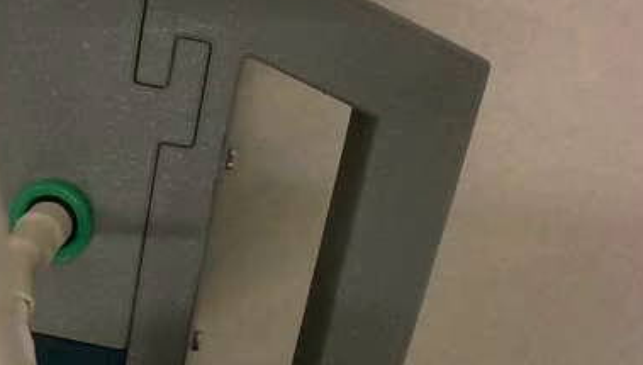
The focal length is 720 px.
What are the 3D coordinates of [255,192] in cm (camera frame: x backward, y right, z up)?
(-20.7, -1.9, -0.3)

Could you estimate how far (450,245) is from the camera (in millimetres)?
215

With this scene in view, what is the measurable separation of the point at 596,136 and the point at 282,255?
89 millimetres

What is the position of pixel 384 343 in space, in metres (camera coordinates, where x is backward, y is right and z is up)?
(-0.124, 0.010, -0.027)

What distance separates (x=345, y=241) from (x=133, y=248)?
1.38 inches

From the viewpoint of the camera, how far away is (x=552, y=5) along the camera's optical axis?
20.6 cm

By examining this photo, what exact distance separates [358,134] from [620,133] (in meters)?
0.117

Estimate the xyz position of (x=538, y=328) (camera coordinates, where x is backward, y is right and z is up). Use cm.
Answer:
(-22.2, 6.2, -4.3)

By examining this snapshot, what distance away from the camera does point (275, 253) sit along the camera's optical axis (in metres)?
0.210

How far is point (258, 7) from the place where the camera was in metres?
0.112

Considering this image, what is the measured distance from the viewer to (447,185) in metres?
0.121

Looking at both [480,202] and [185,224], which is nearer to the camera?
[185,224]

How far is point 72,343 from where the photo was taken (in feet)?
0.392

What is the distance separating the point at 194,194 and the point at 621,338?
0.518ft

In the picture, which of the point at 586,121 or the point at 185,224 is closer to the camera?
the point at 185,224

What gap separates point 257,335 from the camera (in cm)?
21.4

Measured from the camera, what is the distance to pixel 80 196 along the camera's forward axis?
0.372 feet

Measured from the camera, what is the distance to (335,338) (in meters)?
0.123

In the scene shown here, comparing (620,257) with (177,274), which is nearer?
(177,274)

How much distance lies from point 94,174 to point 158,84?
0.018 m

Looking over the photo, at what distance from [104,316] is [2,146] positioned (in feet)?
0.109
